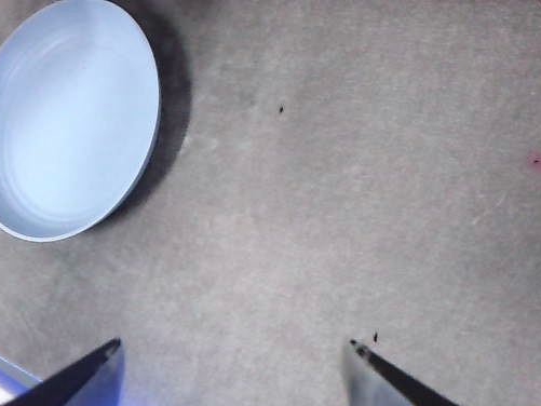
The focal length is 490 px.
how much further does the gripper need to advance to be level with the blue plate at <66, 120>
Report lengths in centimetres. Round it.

32 centimetres.

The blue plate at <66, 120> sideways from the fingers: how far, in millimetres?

From here, 149 millimetres to the left.

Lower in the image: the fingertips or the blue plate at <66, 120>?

The fingertips are lower in the image.

